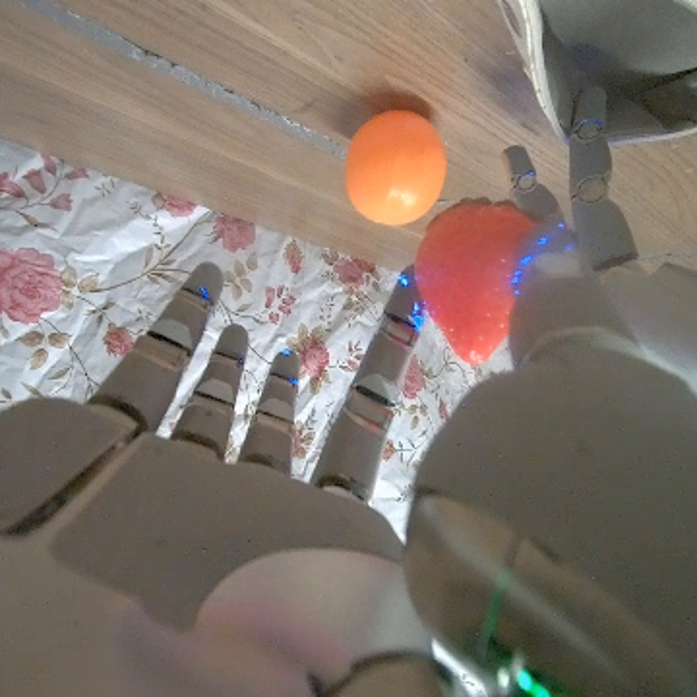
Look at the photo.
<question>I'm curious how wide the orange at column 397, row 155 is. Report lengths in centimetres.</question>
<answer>6.9 centimeters</answer>
